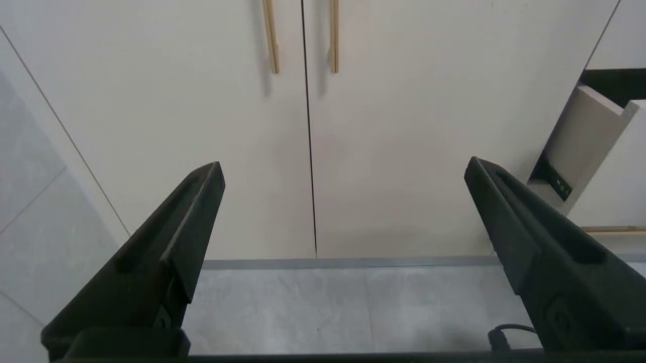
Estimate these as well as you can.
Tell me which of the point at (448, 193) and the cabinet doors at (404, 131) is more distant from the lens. Looks like the point at (448, 193).
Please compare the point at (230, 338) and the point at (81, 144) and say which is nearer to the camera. That's the point at (81, 144).
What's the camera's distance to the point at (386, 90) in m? The point at (386, 90) sits about 0.460 metres away.
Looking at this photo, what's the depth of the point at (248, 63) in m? I'd say 0.434 metres.
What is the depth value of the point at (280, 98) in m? 0.466 metres, roughly.
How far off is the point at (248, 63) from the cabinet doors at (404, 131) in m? roughly 0.247 metres
